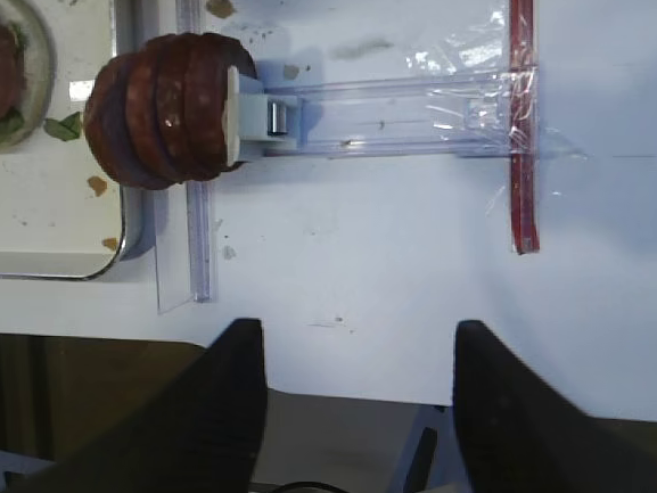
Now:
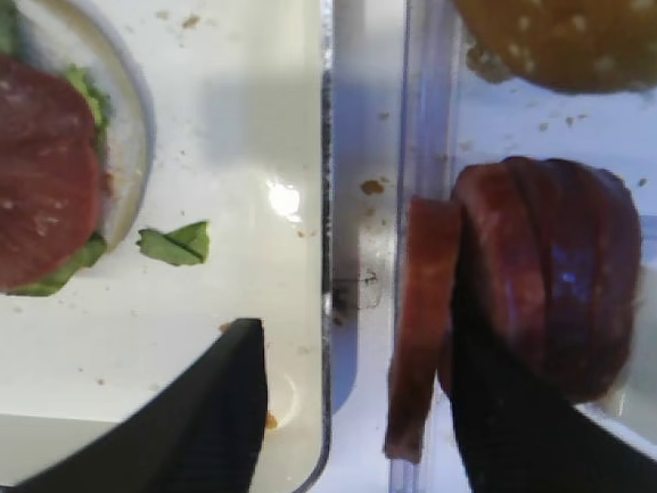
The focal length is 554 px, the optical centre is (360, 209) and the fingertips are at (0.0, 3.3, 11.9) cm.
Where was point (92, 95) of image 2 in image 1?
[16, 32]
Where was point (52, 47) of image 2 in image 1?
[4, 14]
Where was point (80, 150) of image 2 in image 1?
[7, 59]
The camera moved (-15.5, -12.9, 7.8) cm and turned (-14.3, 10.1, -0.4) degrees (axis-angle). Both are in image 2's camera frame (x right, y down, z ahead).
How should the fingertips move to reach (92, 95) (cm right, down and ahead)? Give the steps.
In image 1: (16, 32)
Lens distortion: small
With the camera's turn undone = (16, 32) rotated by (14.3, -10.1, 0.4) degrees = (-200, -186)
Disparity in x = -200 − 92 = -292 px
Pixels from centre = -200 − 360 = -560 px
Depth = (focal length × move right − pixels from centre × move ahead) ÷ disparity = (554 × (-15.5) − (-560) × 7.8) ÷ (-292) = (-8587 − (-4368)) ÷ (-292) = -4219 ÷ (-292) = 14.4 cm
Right of the camera = (x − centre x) × depth ÷ focal length = (92 − 360) × 14.4 ÷ 554 = -7.0 cm
Down from the camera = (y − centre y) × depth ÷ focal length = (95 − 209) × 14.4 ÷ 554 = -3.0 cm
Offset = (right, down, depth) − fingertips = (-7.0, -3.0, 14.4) − (0.0, 3.3, 11.9) = (-7.0, -6.3, 2.5) cm
Would closing now pinch that exact spot? no
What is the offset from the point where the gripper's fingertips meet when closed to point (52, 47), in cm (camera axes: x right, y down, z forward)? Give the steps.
In image 1: (4, 14)
Lens distortion: small
With the camera's turn undone = (4, 14) rotated by (14.3, -10.1, 0.4) degrees = (-223, -215)
Disparity in x = -223 − 52 = -275 px
Pixels from centre = -223 − 360 = -583 px
Depth = (focal length × move right − pixels from centre × move ahead) ÷ disparity = (554 × (-15.5) − (-583) × 7.8) ÷ (-275) = (-8587 − (-4547.4)) ÷ (-275) = -4039.6 ÷ (-275) = 14.7 cm
Right of the camera = (x − centre x) × depth ÷ focal length = (52 − 360) × 14.7 ÷ 554 = -8.2 cm
Down from the camera = (y − centre y) × depth ÷ focal length = (47 − 209) × 14.7 ÷ 554 = -4.3 cm
Offset = (right, down, depth) − fingertips = (-8.2, -4.3, 14.7) − (0.0, 3.3, 11.9) = (-8.2, -7.6, 2.8) cm
Would closing now pinch that exact spot? no
